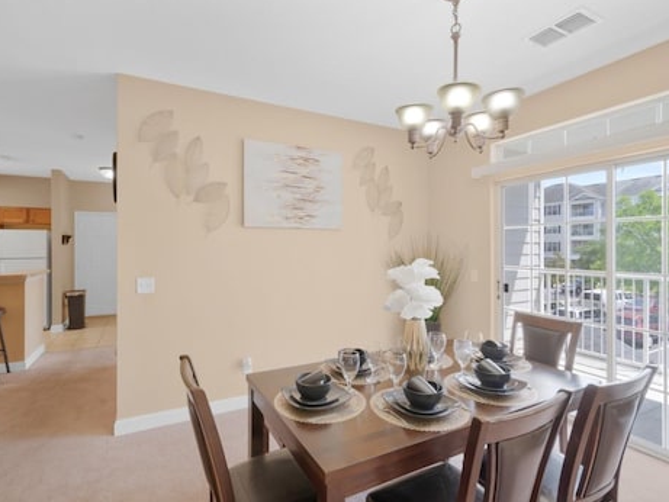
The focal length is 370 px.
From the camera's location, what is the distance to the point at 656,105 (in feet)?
8.63

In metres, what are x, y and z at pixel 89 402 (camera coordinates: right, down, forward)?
(-2.24, 1.38, 3.25)

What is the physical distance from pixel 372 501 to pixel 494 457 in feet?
1.89

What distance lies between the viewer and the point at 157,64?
8.58ft

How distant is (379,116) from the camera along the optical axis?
372 cm

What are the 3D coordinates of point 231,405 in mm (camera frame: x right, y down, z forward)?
(-911, 1352, 3175)

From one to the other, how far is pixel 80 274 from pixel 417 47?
6.96m

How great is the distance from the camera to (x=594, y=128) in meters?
2.98

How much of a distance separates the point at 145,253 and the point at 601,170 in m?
3.58

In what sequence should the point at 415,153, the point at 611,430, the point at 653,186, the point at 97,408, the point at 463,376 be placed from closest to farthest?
the point at 611,430 → the point at 463,376 → the point at 653,186 → the point at 97,408 → the point at 415,153

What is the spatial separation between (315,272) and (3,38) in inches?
111

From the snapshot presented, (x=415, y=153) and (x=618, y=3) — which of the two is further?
(x=415, y=153)

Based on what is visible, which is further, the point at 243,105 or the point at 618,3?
the point at 243,105

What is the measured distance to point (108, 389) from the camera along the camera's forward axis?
3566mm

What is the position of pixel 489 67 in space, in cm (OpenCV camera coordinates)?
(114, -136, 277)

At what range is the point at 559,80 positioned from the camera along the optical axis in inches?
118

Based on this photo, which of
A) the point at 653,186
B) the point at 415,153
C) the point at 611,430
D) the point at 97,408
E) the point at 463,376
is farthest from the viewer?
the point at 415,153

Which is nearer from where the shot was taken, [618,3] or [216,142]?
[618,3]

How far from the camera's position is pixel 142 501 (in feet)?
6.59

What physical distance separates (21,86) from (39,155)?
8.42 ft

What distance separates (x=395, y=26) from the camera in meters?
2.25

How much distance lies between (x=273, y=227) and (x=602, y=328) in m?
2.79

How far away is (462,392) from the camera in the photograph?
5.44 feet
